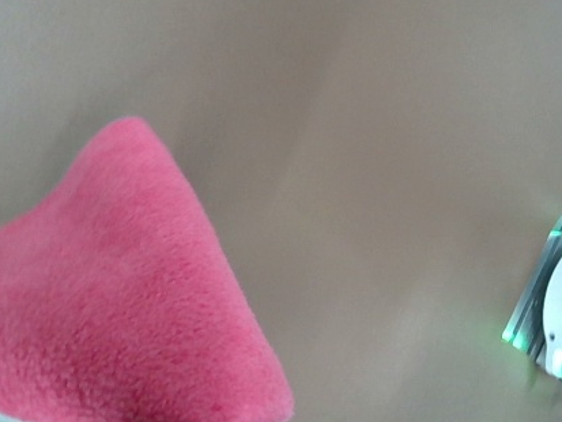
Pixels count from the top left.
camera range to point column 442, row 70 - 493 millimeters
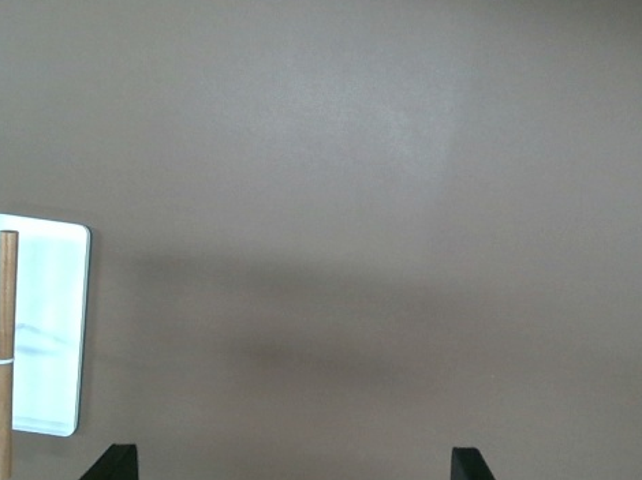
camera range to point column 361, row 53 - 532 millimeters
